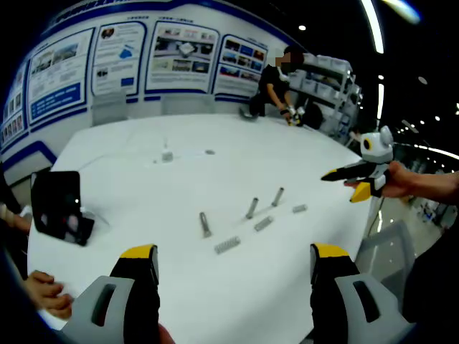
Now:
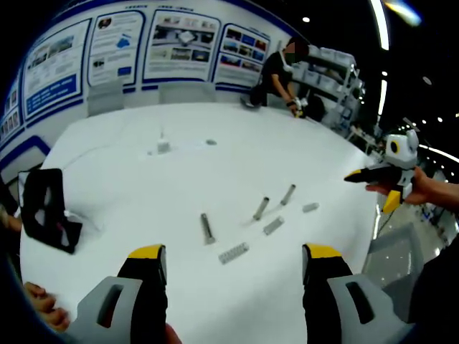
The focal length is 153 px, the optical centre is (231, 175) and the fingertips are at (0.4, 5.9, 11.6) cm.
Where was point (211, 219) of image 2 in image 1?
[208, 217]
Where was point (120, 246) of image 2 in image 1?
[124, 240]
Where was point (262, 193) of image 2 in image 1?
[253, 195]
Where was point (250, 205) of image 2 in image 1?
[243, 206]
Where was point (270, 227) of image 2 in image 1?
[261, 225]
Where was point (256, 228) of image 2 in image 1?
[248, 226]
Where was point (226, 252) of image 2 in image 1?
[221, 244]
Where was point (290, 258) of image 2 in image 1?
[279, 252]
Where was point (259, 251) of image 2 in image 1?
[251, 244]
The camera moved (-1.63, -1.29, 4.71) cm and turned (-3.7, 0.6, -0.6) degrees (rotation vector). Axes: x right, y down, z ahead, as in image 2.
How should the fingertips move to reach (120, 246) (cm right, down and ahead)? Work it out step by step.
Match in image 1: (124, 240)
Lens distortion: too large to triangulate
Estimated depth: about 18.4 cm
Right of the camera: about -18.8 cm
Down from the camera: about 11.9 cm
From the fingertips = (right, down, depth) - fingertips = (-18.8, 11.9, 18.4) - (0.4, 5.9, 11.6) = (-19.2, 6.0, 6.8) cm
Between the fingers? no
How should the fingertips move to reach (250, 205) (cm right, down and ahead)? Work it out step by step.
Match in image 1: (243, 206)
Lens distortion: small
Corrected for the turn = (243, 206) rotated by (3.7, -0.6, 0.6) degrees = (241, 196)
Disparity in x = 241 - 250 = -9 px, too small to triangulate
Estimated depth: about 32.9 cm
Right of the camera = (x - centre x) * depth / focal length = (250 - 231) * 32.9 / 153 = 4.1 cm
Down from the camera = (y - centre y) * depth / focal length = (205 - 175) * 32.9 / 153 = 6.5 cm
From the fingertips = (right, down, depth) - fingertips = (4.1, 6.5, 32.9) - (0.4, 5.9, 11.6) = (3.7, 0.6, 21.3) cm
Between the fingers? no
